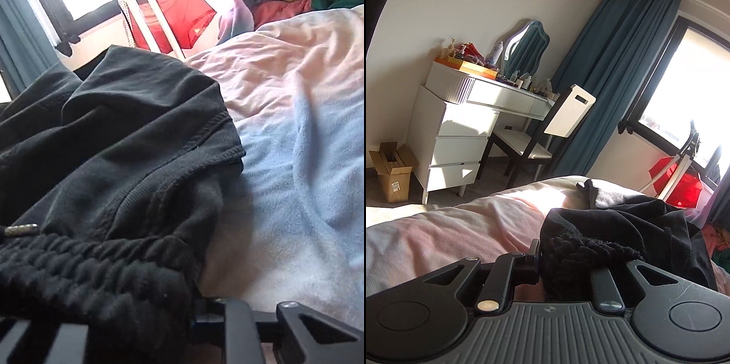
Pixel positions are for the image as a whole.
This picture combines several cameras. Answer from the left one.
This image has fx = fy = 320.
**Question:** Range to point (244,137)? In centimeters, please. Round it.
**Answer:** It's 31 cm away.

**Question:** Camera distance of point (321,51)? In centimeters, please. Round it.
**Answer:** The depth is 41 cm.

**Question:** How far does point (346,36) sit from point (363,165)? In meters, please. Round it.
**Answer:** About 0.34 m.

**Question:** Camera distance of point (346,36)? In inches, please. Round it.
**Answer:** Roughly 17 in from the viewpoint.

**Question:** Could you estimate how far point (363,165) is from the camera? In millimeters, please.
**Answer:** I'd estimate 196 mm.

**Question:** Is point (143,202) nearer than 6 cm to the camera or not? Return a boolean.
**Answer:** False

